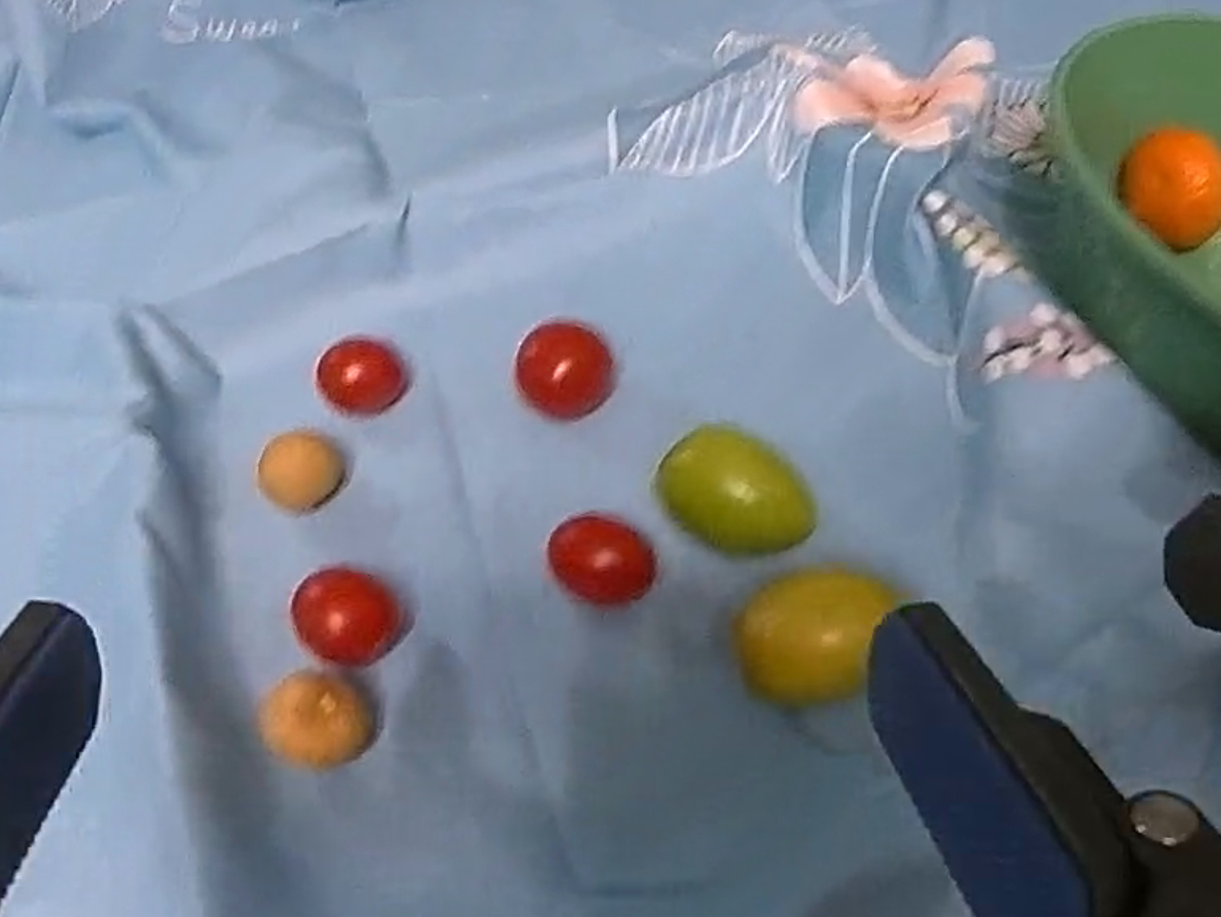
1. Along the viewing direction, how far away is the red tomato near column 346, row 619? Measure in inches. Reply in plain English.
Relative to the camera, the red tomato near column 346, row 619 sits at a depth of 9.8 inches.
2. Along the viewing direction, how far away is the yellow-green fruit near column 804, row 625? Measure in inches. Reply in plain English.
Relative to the camera, the yellow-green fruit near column 804, row 625 sits at a depth of 8.5 inches.
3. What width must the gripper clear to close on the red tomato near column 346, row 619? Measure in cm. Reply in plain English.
The real-world width of the red tomato near column 346, row 619 is close to 2.9 centimetres.
